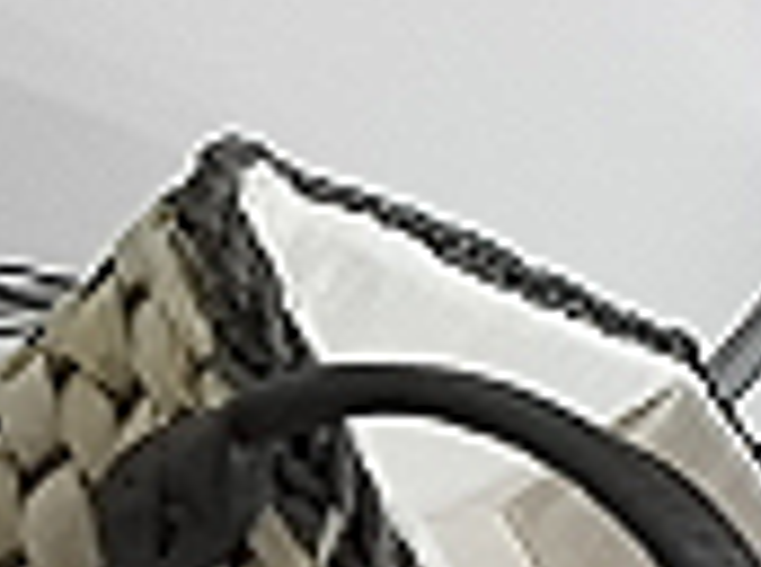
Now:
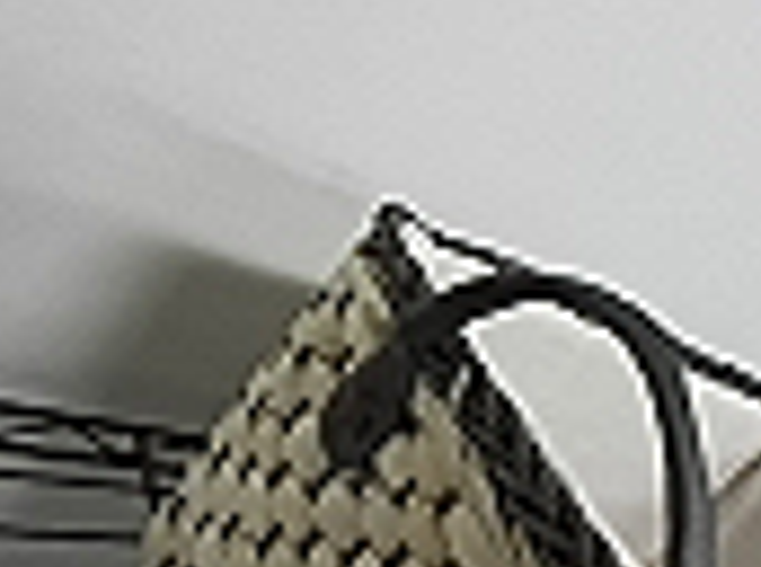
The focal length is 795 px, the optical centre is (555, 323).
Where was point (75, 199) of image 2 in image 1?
out of view
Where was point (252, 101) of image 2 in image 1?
out of view
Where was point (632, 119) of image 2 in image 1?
out of view
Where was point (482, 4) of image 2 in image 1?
out of view
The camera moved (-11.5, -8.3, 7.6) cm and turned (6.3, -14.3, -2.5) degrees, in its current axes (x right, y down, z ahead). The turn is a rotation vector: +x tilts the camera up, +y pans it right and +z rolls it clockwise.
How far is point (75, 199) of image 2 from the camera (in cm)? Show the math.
In image 1: out of view, so can't triangulate
Depth ≈ 35.8 cm
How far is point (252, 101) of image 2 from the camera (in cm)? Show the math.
In image 1: out of view, so can't triangulate
Depth ≈ 37.6 cm
